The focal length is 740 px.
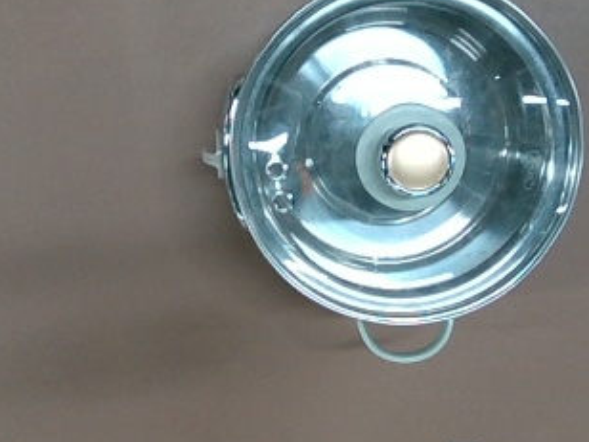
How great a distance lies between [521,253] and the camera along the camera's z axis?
20.63 inches

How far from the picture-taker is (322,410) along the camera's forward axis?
2.207ft

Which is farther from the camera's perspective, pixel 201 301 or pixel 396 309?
pixel 201 301

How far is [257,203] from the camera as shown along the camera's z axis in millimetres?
525

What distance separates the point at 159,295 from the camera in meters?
0.65

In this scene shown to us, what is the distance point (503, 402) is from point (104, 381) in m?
0.36

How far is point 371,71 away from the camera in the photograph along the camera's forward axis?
0.57m

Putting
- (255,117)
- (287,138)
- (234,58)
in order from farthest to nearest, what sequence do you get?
(234,58)
(287,138)
(255,117)

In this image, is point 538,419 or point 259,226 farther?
point 538,419

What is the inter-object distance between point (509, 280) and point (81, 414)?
398mm

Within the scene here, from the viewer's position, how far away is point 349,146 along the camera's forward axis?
1.905ft

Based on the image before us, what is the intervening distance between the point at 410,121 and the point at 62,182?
0.33 m

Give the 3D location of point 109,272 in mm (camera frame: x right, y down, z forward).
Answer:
(-162, 45, 649)

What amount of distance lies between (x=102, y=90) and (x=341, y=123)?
0.678 ft

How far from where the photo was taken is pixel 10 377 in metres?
0.67

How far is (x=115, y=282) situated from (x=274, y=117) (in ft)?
0.70

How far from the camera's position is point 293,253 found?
21.00 inches

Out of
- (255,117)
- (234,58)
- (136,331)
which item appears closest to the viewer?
(255,117)

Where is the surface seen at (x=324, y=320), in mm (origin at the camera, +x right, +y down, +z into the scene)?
(26, 87, 659)

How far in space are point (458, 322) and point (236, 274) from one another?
0.20 meters

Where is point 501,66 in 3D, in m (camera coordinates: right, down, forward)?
(0.150, -0.112, 0.535)

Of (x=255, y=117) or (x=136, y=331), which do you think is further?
(x=136, y=331)

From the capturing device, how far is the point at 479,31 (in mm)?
521
